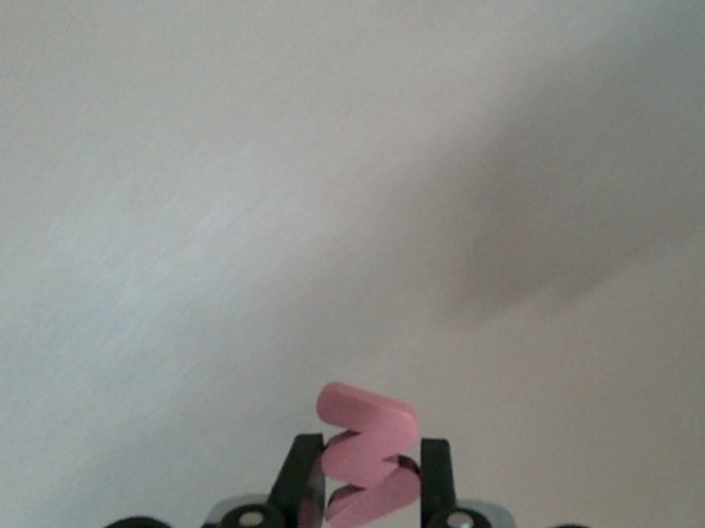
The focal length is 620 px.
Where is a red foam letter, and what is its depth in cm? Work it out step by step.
Position in the image: (363, 420)
Edges: (365, 391), (376, 519)
Size in pixels = sqrt((376 - 365)^2 + (519 - 391)^2) = 128 px
Real size ≈ 3.1 cm
Distance from the camera = focal length * real size / size in pixels = 620 * 3.1 / 128 = 15.0 cm
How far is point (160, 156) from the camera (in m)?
0.214
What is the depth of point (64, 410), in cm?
24.1
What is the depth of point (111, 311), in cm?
22.9
